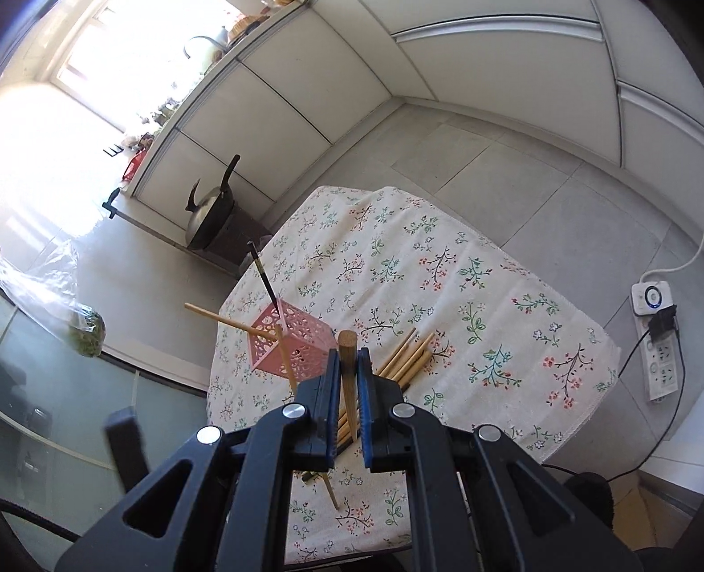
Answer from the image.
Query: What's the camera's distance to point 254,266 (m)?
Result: That's 0.642 metres.
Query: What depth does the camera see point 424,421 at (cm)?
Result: The camera is 7.1 centimetres from point 424,421.
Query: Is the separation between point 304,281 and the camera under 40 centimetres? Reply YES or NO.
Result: NO
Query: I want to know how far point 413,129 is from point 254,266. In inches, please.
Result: Straight line: 34.3 inches.
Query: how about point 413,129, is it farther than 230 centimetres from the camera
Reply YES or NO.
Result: NO
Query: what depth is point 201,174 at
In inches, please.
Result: It's roughly 41.6 inches from the lens.
